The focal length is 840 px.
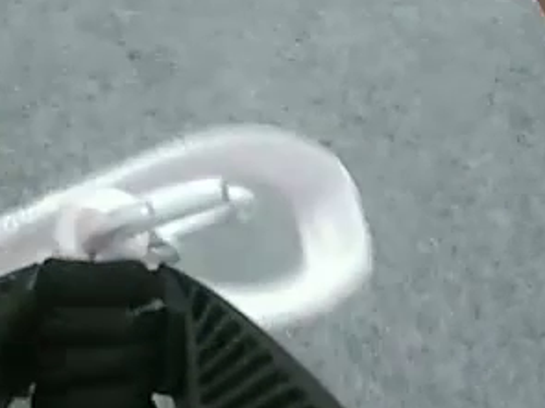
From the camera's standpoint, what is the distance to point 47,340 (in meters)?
0.116

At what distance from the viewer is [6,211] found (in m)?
0.377

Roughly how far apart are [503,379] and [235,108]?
19.9 centimetres

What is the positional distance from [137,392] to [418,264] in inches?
14.34

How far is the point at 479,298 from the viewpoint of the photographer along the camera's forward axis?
48.1cm

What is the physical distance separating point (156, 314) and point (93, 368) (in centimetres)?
1.2

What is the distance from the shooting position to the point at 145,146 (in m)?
0.421

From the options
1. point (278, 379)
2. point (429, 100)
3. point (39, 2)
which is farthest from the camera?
point (429, 100)

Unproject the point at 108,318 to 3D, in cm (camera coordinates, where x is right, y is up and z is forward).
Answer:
(-2.3, -1.6, 11.8)

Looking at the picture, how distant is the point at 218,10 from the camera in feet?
1.543

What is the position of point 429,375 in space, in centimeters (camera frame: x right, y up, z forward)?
(7.8, -8.6, 45.0)

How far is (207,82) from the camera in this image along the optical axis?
0.450m

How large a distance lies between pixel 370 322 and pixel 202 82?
0.152m

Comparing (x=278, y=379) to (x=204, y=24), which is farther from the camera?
(x=204, y=24)

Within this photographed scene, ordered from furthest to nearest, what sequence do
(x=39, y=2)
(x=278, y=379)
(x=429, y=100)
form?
(x=429, y=100) → (x=39, y=2) → (x=278, y=379)

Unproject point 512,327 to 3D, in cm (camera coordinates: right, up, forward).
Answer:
(12.7, -6.6, 48.4)

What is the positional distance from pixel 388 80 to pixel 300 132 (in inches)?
2.90

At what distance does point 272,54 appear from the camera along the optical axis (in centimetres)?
47.6

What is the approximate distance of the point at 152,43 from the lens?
44.3cm

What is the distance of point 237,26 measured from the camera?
0.472 meters

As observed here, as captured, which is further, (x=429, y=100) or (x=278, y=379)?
(x=429, y=100)

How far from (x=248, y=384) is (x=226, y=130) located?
35.1 cm
